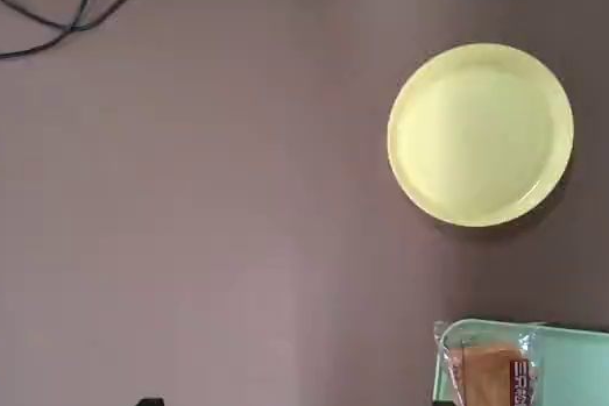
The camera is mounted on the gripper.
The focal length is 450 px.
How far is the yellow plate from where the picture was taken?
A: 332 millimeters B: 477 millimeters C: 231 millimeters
B
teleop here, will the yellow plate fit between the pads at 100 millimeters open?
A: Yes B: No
B
